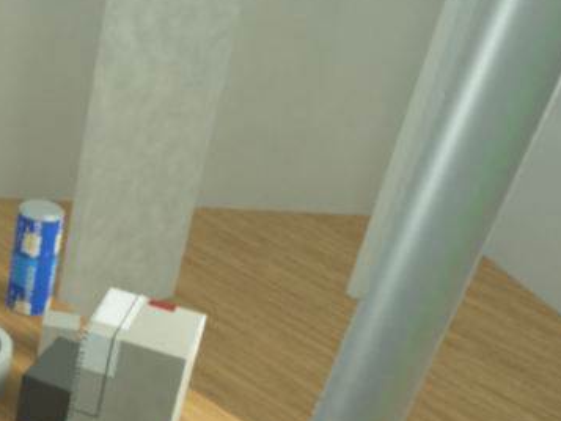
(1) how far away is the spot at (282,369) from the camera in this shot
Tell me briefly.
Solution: I'd say 277 cm.
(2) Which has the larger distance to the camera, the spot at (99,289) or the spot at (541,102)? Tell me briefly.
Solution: The spot at (99,289) lies farther out.
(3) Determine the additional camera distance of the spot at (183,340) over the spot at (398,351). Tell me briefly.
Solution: The spot at (183,340) is farther by 22 cm.
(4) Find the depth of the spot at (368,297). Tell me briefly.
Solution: The depth is 44 cm.
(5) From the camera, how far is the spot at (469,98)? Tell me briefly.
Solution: Around 40 cm.
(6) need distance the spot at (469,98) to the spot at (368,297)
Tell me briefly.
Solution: It comes to 11 cm.
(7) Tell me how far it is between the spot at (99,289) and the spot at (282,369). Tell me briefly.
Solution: 64 cm or so.
